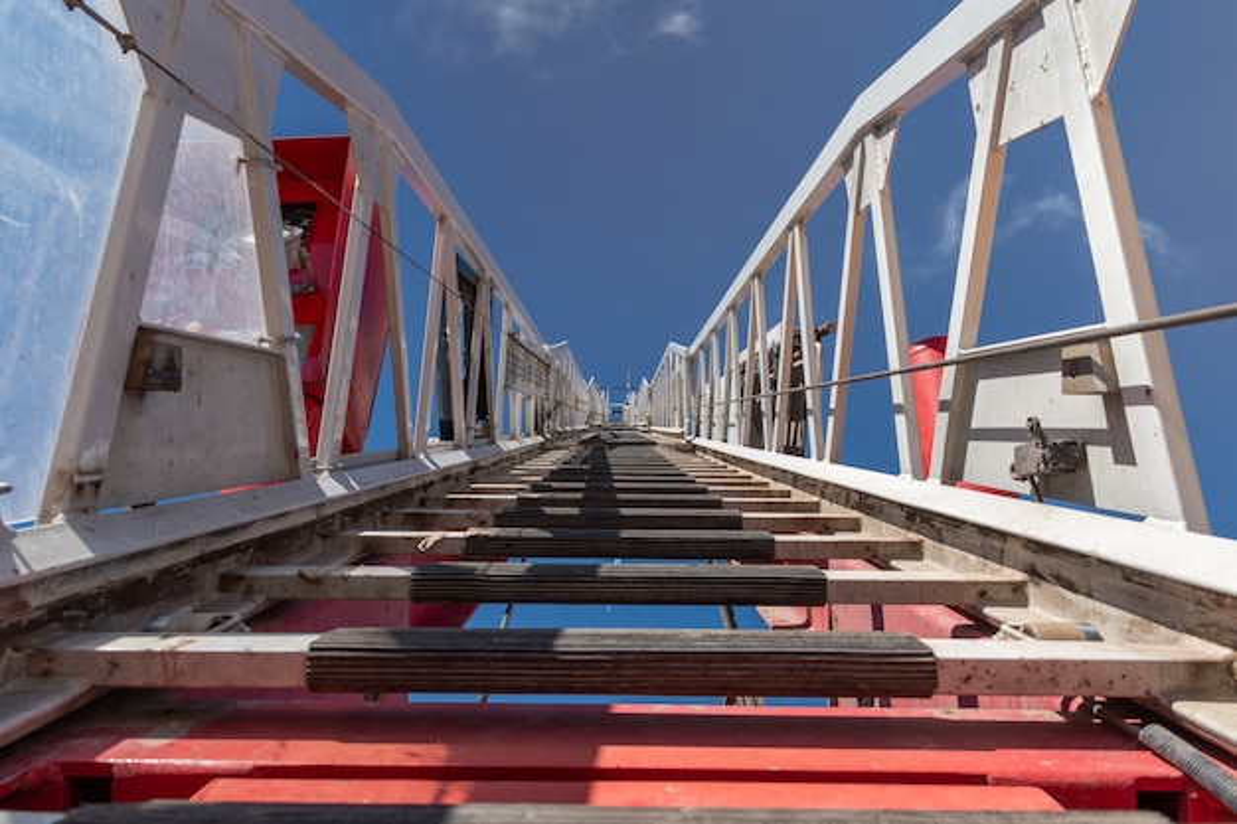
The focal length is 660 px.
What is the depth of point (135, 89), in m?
0.549
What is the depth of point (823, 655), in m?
0.435
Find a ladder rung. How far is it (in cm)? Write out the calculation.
Pixel: (949, 668)
Endpoints: (20, 659), (1226, 668)
Apparent span = √((1226 − 20)² + (668 − 659)²) = 1206 px
True span ≈ 78.1 cm
Depth = focal length × true span ÷ apparent span = 660 × 78.1 ÷ 1206 = 42.7 cm
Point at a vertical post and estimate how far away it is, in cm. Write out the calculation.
Pixel: (973, 259)
Endpoints: (945, 481), (1004, 34)
Apparent span = √((1004 − 945)² + (481 − 34)²) = 451 px
True span ≈ 47.6 cm
Depth = focal length × true span ÷ apparent span = 660 × 47.6 ÷ 451 = 69.7 cm
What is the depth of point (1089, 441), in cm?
57.1
